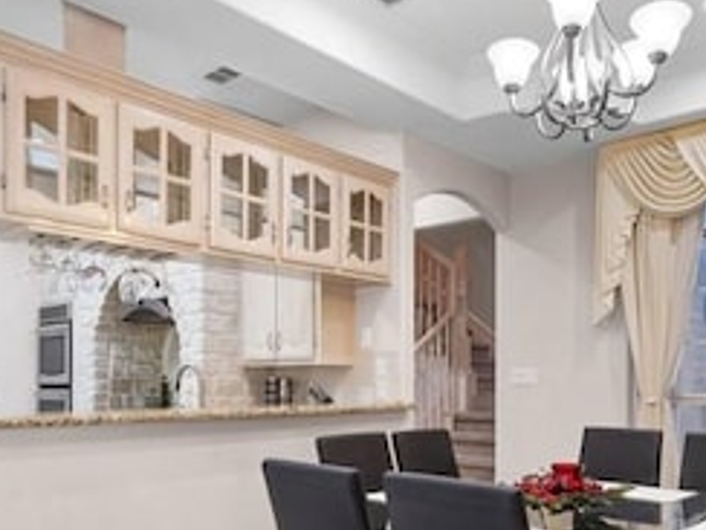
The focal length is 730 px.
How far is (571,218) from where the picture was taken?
16.2ft

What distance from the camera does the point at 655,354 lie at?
4217 millimetres

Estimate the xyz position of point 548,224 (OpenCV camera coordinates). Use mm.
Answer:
(1358, -244, 5032)

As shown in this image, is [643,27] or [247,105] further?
[247,105]

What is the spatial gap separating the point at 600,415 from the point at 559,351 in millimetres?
508

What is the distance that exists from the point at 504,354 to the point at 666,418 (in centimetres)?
124

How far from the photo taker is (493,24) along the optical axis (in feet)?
12.3

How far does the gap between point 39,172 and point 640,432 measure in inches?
111

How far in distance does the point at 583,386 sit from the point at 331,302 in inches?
68.5

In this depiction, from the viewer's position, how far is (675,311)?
13.8 ft

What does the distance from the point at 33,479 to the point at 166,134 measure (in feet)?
5.00

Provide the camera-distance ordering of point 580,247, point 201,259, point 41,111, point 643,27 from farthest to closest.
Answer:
1. point 580,247
2. point 201,259
3. point 41,111
4. point 643,27

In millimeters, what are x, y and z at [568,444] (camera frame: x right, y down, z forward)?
(1446, 1211, 4667)

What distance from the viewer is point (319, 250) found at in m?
3.96

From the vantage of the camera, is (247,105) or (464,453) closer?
(247,105)

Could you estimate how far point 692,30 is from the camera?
3765 mm

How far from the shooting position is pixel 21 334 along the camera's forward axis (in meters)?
4.33

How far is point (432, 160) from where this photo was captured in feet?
15.4

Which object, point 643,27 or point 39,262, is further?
point 39,262

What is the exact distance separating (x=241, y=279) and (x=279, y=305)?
0.57 metres

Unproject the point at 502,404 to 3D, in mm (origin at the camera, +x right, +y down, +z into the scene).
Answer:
(1074, 1010, 5058)

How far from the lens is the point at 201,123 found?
3466 millimetres

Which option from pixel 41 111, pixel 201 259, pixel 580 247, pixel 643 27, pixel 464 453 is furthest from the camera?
pixel 464 453
